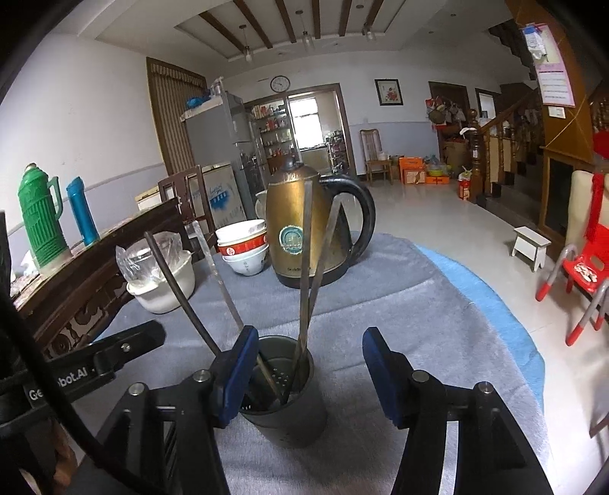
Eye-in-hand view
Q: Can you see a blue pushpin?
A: no
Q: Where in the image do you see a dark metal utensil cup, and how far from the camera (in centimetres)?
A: (x=284, y=396), 16.9 cm
